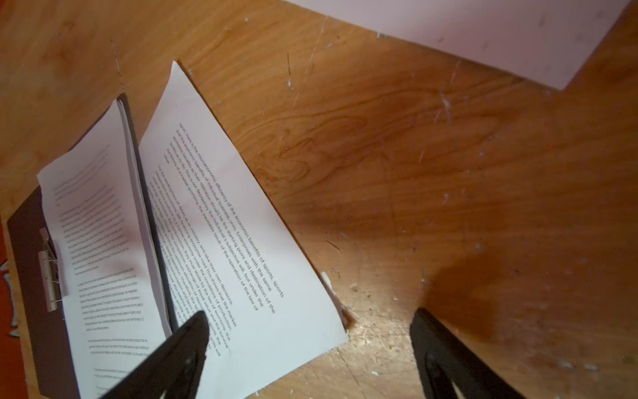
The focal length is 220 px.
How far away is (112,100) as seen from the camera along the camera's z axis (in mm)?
220

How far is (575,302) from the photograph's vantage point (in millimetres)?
80

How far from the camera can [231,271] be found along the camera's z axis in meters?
0.159

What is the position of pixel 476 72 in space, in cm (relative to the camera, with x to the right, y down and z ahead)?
(6.5, -4.5, 8.8)

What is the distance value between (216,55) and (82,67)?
0.698ft

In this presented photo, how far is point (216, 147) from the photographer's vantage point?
0.517ft

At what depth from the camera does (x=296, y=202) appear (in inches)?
5.14

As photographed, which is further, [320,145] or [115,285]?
[115,285]

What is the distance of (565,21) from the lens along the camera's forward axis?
0.076 meters

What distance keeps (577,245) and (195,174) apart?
0.205 m

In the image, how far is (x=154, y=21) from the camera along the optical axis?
0.181 metres

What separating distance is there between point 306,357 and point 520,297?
0.364 feet

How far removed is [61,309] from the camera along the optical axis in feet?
1.051

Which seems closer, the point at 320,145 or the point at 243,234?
the point at 320,145

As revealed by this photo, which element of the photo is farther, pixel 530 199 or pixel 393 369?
pixel 393 369

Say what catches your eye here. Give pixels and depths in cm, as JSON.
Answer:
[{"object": "files", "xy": [96, 242], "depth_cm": 25.4}]

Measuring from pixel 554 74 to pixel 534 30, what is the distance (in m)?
0.016

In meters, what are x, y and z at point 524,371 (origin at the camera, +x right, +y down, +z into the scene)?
(0.083, 0.066, 0.088)
